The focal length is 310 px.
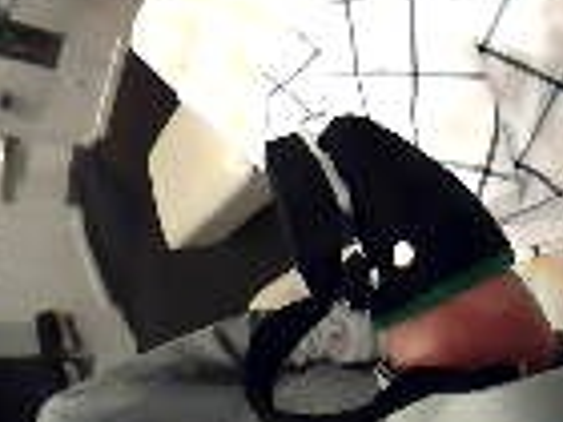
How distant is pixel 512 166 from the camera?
0.506 feet

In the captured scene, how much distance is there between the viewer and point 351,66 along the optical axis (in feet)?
0.71

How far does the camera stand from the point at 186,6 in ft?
1.61

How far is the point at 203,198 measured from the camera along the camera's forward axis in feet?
3.17

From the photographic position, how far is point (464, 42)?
0.15 metres

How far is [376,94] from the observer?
0.21 metres

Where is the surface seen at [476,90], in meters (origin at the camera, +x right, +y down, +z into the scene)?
(0.117, -0.065, 0.155)

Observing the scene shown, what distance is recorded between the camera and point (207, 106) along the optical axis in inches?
17.34

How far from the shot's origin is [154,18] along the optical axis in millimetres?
597

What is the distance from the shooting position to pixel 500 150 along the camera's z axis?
0.513ft
